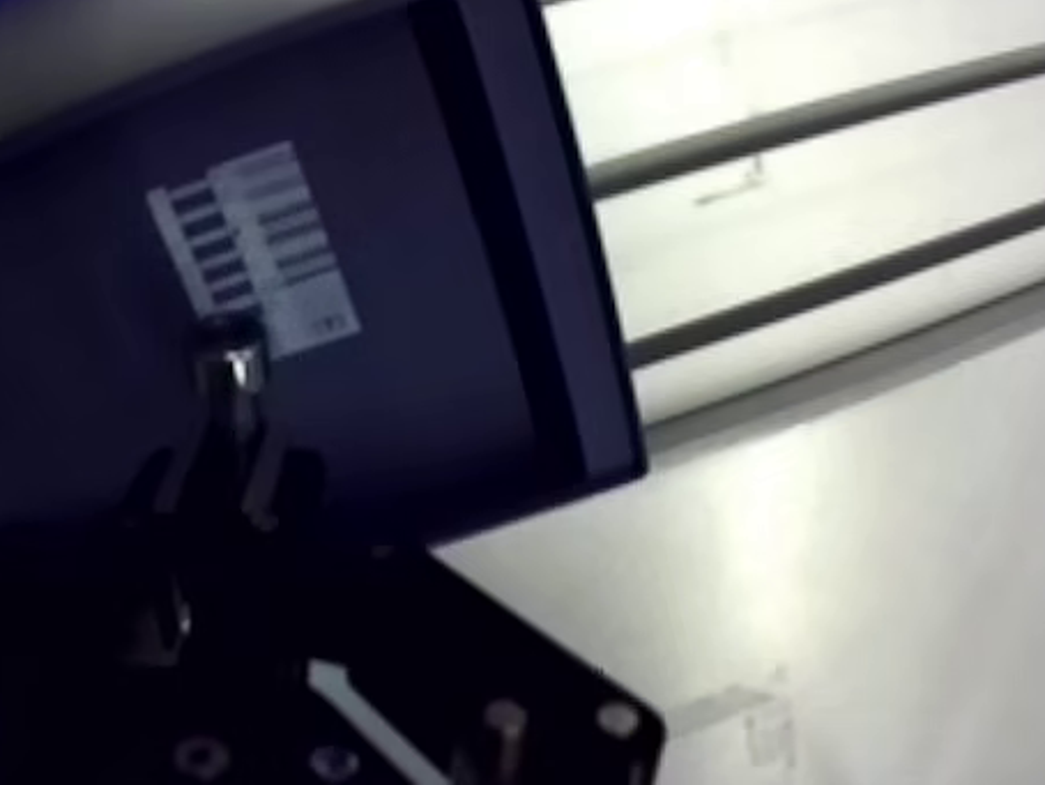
> Does the white barcode label measure less than 5 cm in width?
yes
> left or right: which way must the white barcode label shift to be centred horizontally in the frame?
right
